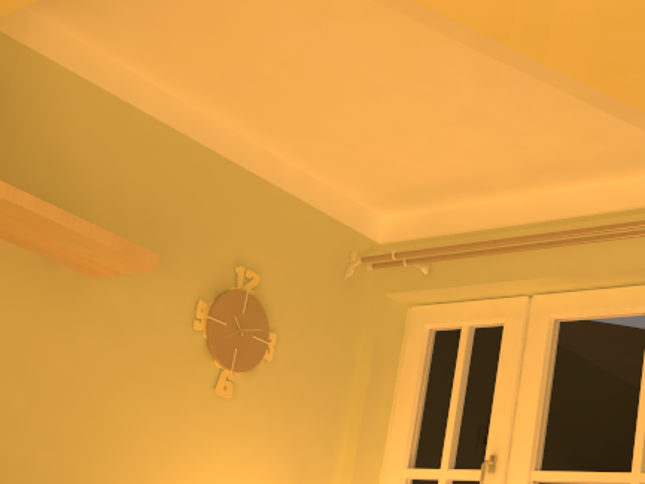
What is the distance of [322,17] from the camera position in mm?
3550

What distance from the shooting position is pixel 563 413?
4.22m

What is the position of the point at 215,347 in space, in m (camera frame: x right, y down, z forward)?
(-0.34, 0.34, 4.16)

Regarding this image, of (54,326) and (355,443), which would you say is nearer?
(54,326)

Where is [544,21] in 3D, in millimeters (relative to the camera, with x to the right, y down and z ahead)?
(478, -474, 2898)

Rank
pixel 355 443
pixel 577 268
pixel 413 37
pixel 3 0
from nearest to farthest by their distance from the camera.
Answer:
1. pixel 3 0
2. pixel 413 37
3. pixel 577 268
4. pixel 355 443

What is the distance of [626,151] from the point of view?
157 inches

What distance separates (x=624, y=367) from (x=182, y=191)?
4.89 feet

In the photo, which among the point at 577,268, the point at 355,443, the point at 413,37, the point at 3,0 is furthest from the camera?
the point at 355,443

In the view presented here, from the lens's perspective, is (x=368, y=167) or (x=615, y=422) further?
(x=368, y=167)

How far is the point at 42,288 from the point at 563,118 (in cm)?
158

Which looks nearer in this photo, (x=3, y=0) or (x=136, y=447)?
(x=3, y=0)

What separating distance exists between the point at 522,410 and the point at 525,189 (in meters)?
0.73

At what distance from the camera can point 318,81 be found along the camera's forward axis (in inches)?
154

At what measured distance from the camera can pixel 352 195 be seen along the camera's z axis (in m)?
4.72

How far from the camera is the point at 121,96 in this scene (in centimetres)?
402

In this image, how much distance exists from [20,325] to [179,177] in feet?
2.52

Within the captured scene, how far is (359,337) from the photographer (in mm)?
4705

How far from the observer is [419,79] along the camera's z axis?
3792mm

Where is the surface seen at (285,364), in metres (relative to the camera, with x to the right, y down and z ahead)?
(-0.13, 0.41, 4.42)

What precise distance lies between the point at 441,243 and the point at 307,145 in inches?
24.8

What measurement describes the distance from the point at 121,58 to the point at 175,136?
1.02ft

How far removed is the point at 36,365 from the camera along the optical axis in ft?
12.1
